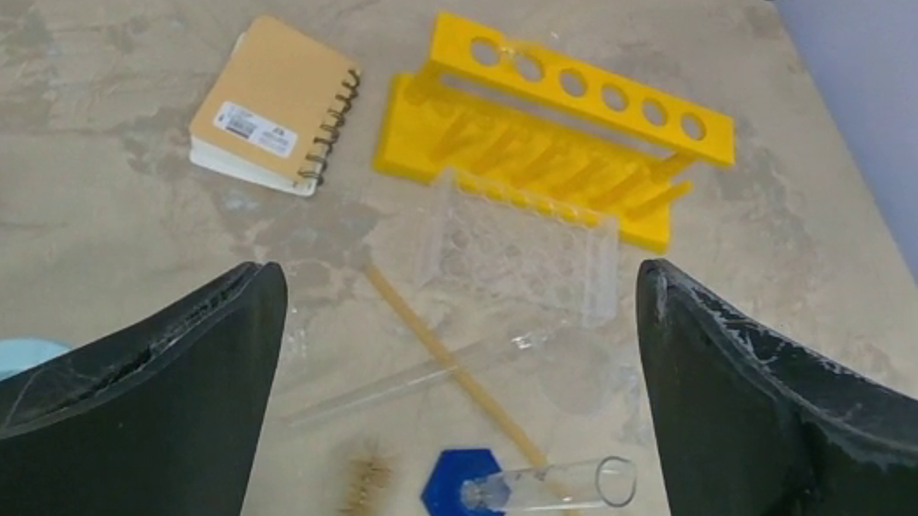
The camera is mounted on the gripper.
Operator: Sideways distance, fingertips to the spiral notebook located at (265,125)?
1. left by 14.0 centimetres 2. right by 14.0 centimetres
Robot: 1
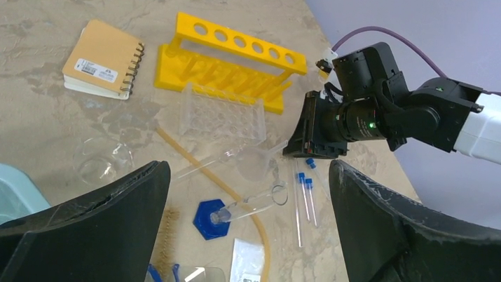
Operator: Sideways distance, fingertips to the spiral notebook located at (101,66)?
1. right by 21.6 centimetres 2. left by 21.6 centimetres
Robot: 2
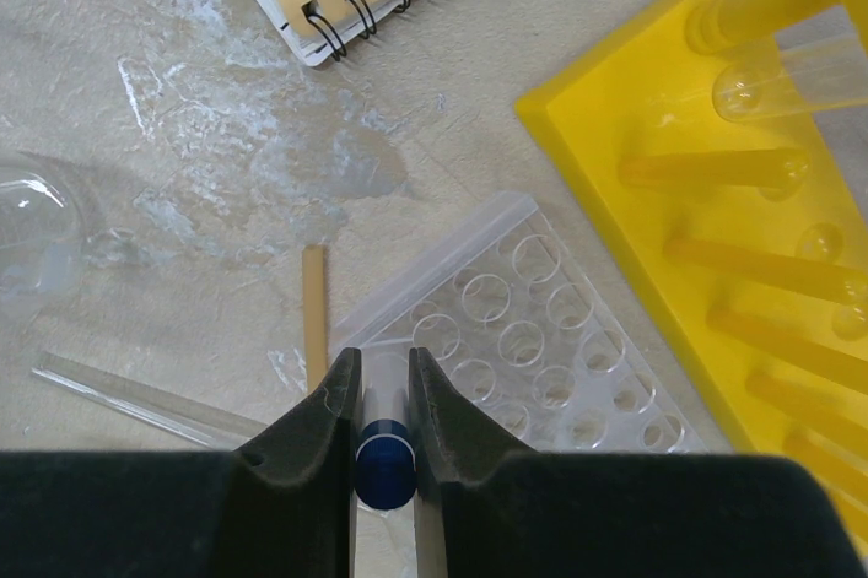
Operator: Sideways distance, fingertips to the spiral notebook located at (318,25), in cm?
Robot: left by 2.0 centimetres
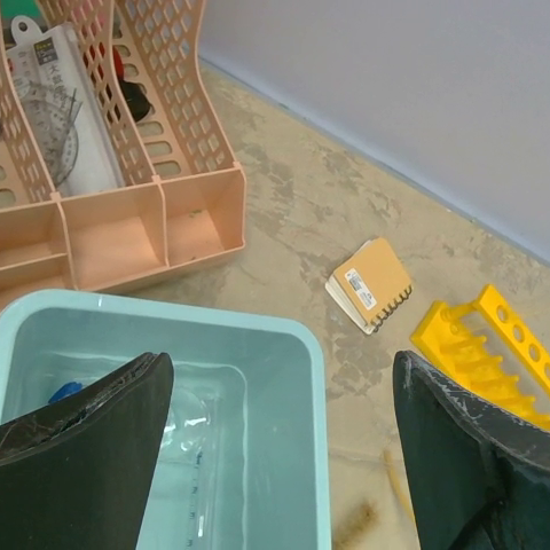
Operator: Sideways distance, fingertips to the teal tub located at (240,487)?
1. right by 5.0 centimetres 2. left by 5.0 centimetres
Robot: 2
